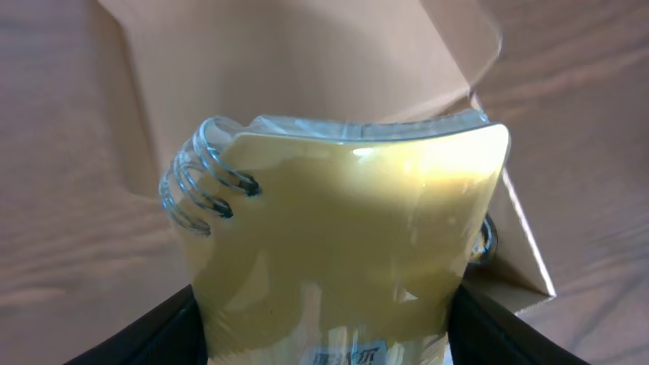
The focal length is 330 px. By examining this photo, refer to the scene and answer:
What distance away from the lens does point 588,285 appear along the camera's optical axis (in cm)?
29.9

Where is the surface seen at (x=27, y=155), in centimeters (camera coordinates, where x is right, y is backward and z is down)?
(-25.4, -27.7, -2.3)

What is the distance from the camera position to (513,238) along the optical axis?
202 millimetres

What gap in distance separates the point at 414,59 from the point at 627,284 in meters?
0.29

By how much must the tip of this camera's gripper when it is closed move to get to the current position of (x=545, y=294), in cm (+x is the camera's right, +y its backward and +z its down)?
(13.1, -9.9, 3.3)

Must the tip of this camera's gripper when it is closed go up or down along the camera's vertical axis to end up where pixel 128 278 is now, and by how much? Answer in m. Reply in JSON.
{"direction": "down", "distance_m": 0.047}

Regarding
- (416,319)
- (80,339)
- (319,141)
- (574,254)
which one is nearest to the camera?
(319,141)

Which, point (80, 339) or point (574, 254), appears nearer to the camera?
point (80, 339)

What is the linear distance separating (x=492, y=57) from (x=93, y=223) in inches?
15.15

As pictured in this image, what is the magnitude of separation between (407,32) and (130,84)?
0.25 metres

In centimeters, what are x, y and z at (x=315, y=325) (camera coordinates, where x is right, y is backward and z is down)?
(-0.3, -8.3, 3.6)

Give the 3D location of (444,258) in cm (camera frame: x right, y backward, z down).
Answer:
(2.9, -8.0, 1.8)

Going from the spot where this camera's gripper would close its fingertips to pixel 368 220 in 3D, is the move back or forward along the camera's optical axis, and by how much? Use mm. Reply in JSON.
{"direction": "back", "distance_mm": 24}

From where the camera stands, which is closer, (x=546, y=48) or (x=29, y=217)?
(x=29, y=217)

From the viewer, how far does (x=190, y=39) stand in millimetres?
290

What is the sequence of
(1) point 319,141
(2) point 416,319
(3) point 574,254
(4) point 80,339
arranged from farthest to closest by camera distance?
(3) point 574,254 > (4) point 80,339 > (2) point 416,319 > (1) point 319,141

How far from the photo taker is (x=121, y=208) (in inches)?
10.98

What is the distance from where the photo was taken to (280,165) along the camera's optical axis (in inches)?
2.58

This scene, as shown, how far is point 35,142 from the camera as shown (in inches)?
10.93

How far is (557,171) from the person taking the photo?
0.30 metres

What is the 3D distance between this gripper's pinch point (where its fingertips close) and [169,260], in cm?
22.9

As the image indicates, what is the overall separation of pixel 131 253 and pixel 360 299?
26.4 cm

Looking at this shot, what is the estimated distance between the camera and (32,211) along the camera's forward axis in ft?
0.90

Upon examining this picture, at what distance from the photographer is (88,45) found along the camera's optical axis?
0.934 ft

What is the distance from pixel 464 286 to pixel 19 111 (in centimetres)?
36.6

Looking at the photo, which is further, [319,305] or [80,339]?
[80,339]

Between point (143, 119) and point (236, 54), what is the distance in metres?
0.10
